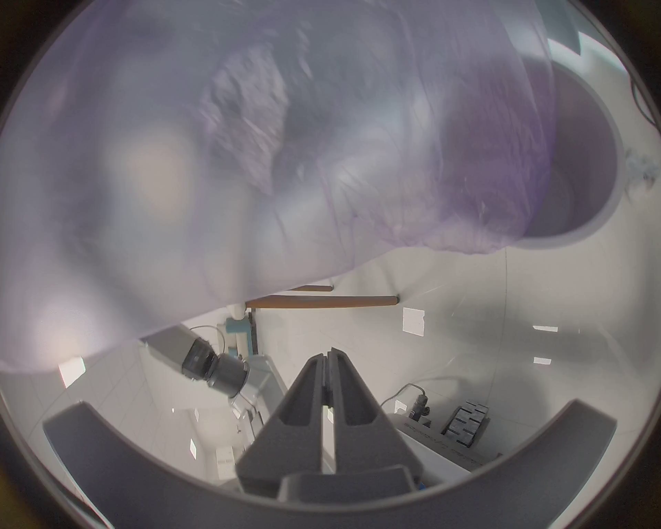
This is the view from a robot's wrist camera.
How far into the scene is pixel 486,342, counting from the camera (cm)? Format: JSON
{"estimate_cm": 29.1}

